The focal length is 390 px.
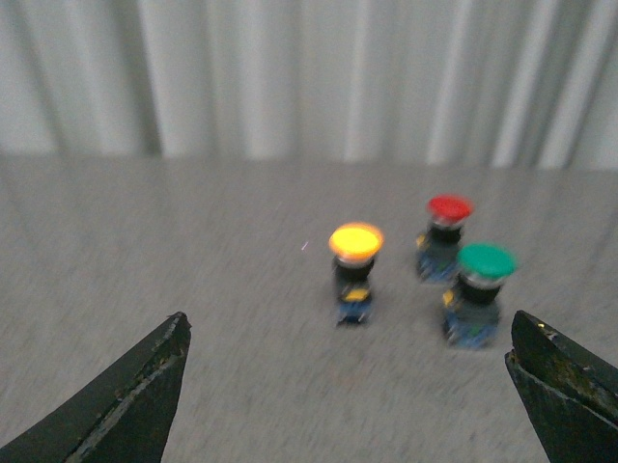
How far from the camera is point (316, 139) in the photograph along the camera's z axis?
0.681m

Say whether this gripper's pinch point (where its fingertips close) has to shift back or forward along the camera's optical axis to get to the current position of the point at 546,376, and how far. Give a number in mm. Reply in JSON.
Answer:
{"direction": "back", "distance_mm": 18}

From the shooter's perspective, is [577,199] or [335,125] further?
[335,125]

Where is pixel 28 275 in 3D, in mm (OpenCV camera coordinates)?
(-273, 37, 372)

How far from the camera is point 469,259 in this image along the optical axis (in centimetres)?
26.9

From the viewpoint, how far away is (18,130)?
67.0 cm

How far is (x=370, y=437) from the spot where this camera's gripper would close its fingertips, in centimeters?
16.7

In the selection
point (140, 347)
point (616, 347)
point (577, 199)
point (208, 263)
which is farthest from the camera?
point (577, 199)

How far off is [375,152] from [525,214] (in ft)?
0.888

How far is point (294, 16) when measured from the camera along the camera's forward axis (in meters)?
0.583

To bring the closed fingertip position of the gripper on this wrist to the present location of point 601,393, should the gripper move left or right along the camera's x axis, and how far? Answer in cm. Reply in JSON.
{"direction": "right", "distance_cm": 4.6}

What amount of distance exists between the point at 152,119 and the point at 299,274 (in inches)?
18.87

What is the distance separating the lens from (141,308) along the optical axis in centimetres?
33.2

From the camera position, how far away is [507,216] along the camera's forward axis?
494 millimetres

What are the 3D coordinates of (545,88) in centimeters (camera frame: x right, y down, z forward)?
(39.3, -24.8, 63.4)

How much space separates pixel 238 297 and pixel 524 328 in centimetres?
28.2

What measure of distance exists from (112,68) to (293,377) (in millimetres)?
594

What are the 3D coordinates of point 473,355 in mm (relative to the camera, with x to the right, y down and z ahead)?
(125, 90, 291)

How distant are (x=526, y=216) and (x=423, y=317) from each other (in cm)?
26.8

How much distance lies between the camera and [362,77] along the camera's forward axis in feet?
1.956

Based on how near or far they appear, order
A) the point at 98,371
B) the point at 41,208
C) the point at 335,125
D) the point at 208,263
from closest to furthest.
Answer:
1. the point at 98,371
2. the point at 208,263
3. the point at 41,208
4. the point at 335,125

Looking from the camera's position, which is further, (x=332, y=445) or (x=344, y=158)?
(x=344, y=158)

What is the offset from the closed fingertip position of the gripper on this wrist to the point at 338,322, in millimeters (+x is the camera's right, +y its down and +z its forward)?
(16, 50, 219)

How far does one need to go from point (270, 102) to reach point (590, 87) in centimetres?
52.1

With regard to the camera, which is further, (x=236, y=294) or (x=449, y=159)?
(x=449, y=159)

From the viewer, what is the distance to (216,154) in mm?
704

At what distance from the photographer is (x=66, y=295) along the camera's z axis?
34.6cm
